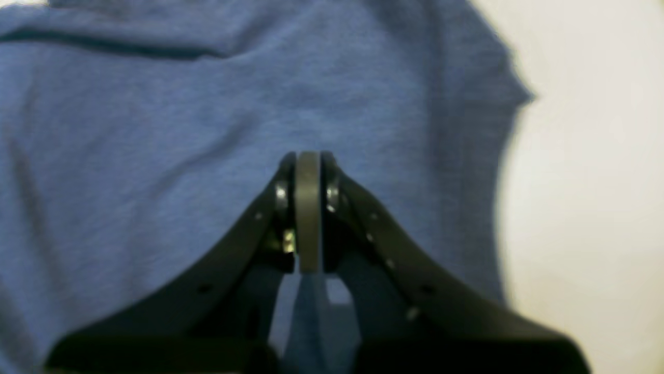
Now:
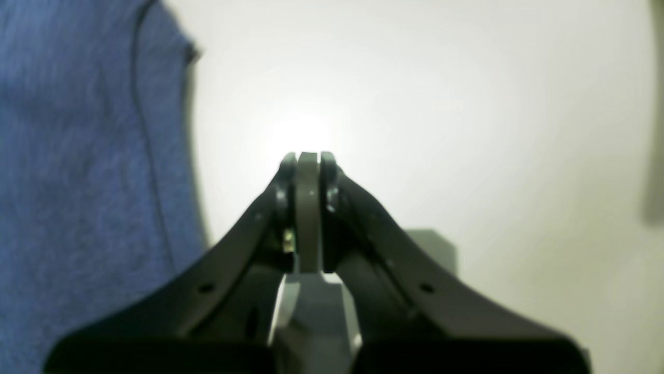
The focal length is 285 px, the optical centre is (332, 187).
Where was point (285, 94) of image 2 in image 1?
[628, 157]
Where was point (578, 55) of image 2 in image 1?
out of view
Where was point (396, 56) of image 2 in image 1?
out of view
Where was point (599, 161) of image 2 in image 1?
out of view
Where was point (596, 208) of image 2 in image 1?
out of view
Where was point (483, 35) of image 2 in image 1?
out of view
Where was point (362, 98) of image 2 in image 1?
out of view
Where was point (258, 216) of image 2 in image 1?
on the gripper
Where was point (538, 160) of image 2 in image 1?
out of view
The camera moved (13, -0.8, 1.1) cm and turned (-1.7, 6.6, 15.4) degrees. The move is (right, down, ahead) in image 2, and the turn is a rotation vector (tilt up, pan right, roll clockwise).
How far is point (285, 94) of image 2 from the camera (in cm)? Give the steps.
Same point in image 1: (628, 157)
Lens distortion: small
Corrected for the turn = (628, 157) rotated by (1.7, -6.6, -15.4) degrees = (552, 86)
Parallax in x = 552 − 285 = 267 px
Pixels from centre = 552 − 332 = 220 px
Depth = (focal length × move right − pixels from centre × move ahead) / parallax = (285 × 13 − 220 × 1.1) / 267 = (3705 − 242) / 267 = 3463 / 267 = 13.0 cm
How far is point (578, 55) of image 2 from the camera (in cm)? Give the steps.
Same point in image 1: out of view, so can't triangulate
Depth by eye ≈ 12.0 cm
